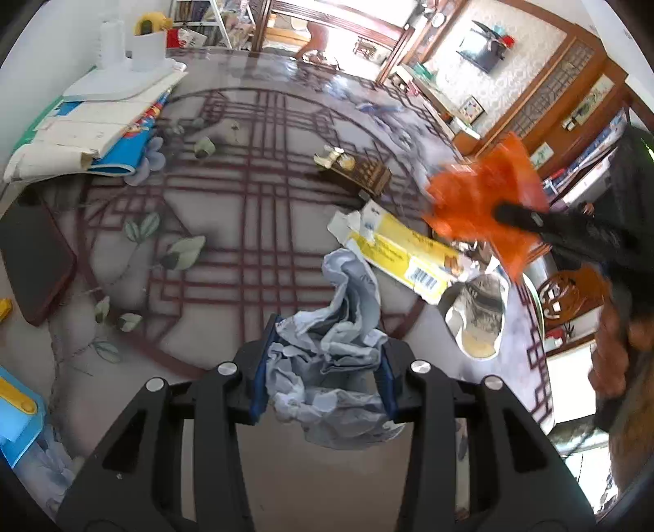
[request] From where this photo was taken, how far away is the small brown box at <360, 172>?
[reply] 27.3 cm.
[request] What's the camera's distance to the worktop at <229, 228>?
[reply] 20.9 cm.
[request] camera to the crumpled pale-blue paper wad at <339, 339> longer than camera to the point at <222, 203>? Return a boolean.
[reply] False
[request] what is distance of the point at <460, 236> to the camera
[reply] 18.2 cm.
